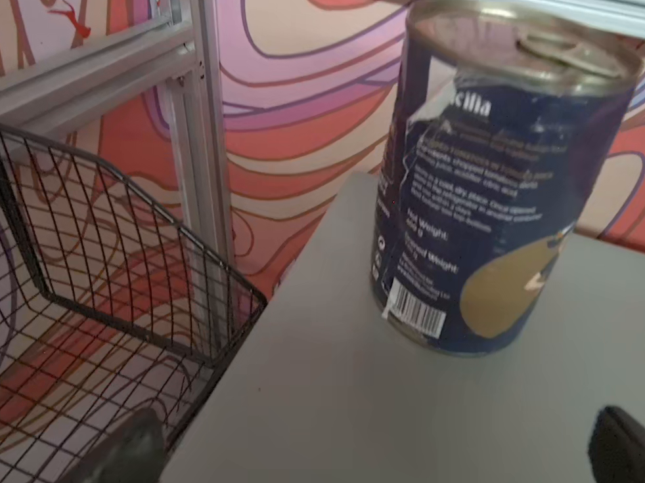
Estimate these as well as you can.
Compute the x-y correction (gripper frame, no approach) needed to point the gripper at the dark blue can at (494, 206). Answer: To line the gripper up with the dark blue can at (494, 206) in its own frame, it should move 37 mm to the right and 22 mm up.
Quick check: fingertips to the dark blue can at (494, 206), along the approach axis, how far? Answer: Moving straight along its axis, the tool tip reaches the level of the dark blue can at (494, 206) after 55 mm.
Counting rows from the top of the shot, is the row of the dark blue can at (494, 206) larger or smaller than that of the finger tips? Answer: The row number is smaller for the dark blue can at (494, 206).
